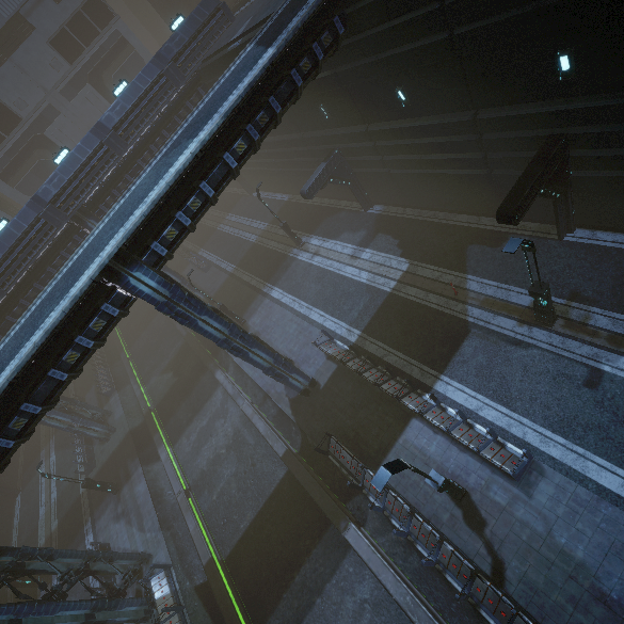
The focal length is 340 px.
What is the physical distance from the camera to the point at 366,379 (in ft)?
53.6

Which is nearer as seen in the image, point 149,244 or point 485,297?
point 149,244

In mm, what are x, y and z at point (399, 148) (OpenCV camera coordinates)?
(4471, -8369, 17703)

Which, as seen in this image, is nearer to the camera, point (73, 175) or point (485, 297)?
point (485, 297)

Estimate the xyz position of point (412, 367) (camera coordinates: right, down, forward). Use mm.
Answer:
(4695, 2619, 16129)

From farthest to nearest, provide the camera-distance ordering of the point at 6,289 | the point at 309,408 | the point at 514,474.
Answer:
the point at 6,289
the point at 309,408
the point at 514,474

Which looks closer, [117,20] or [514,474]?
[514,474]

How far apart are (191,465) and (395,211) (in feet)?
71.1

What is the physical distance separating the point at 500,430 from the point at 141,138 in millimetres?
28583

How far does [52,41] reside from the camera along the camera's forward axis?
36564mm

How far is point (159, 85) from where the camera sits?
22.1m

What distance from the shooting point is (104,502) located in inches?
957

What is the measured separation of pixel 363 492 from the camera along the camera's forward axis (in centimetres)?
1441

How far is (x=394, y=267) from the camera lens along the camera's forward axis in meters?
20.1

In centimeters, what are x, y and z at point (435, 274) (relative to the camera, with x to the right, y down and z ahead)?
(648, -195, 1810)

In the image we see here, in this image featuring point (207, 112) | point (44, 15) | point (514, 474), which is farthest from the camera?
point (44, 15)

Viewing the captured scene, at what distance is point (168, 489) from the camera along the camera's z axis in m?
22.5

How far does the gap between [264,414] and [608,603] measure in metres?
16.3

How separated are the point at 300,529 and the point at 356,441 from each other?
17.1ft

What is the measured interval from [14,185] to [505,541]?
5299 cm

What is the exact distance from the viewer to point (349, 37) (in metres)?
14.2

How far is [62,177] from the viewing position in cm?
2089

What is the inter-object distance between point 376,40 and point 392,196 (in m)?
9.88
